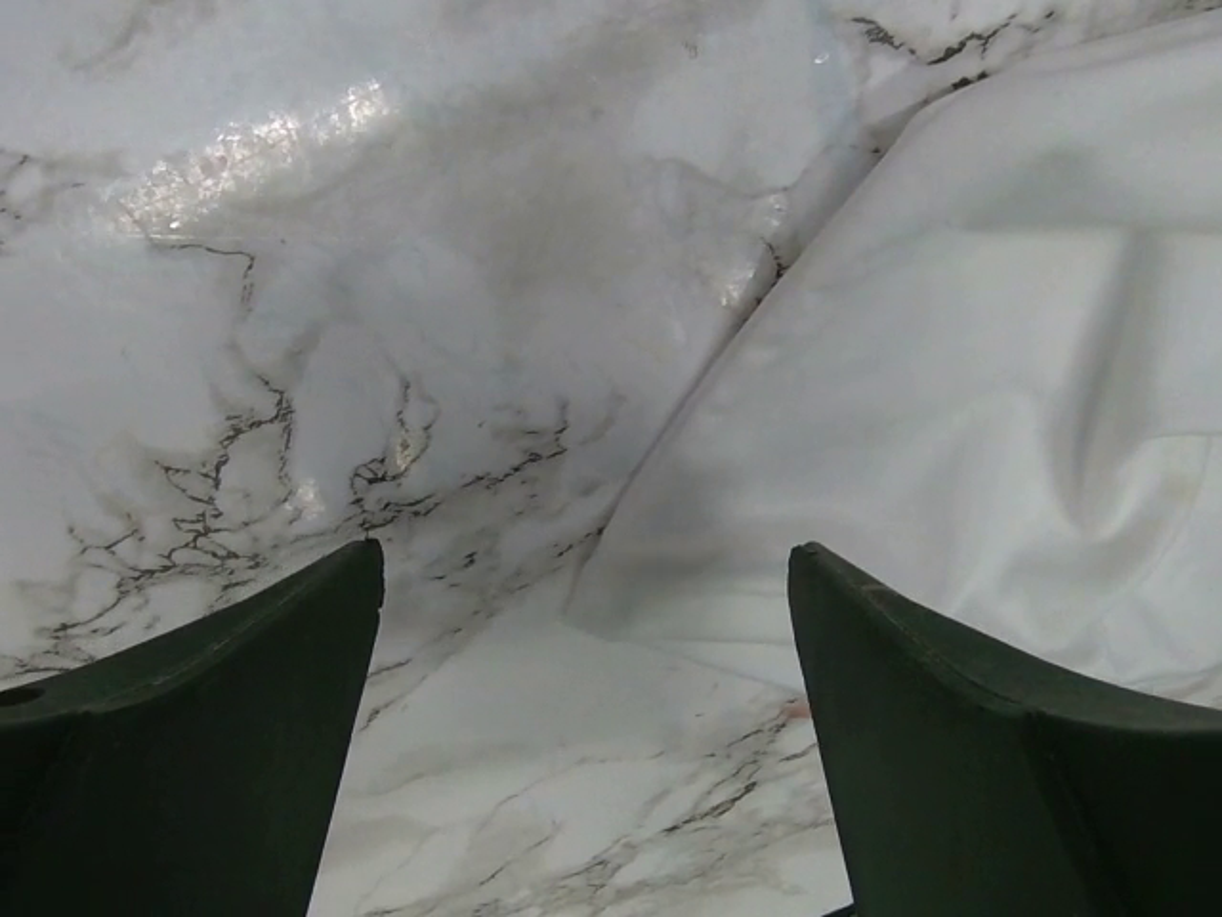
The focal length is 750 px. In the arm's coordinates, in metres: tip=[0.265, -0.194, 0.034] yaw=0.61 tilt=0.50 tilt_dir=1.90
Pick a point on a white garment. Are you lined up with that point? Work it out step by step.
White garment: pixel (969, 400)
Spot straight below the gripper: (573, 518)
Error right in the picture: about 0.089 m
Error up in the picture: about 0.024 m
Picture right, in the arm's axes = (cos(yaw), sin(yaw)) = (cos(0.61), sin(0.61)) = (0.820, 0.573)
Picture up, in the arm's axes = (-sin(yaw), cos(yaw)) = (-0.573, 0.820)
Move = error right * picture right + error up * picture up = 0.089 * (0.820, 0.573) + 0.024 * (-0.573, 0.820) = (0.059, 0.071) m
Goal = tip + move = (0.265, -0.194) + (0.059, 0.071) = (0.324, -0.123) m
Distance to move = sqrt(0.059^2 + 0.071^2) = 0.092 m
Lined up (within 0.02 m)? 0.092 >= 0.02, so no
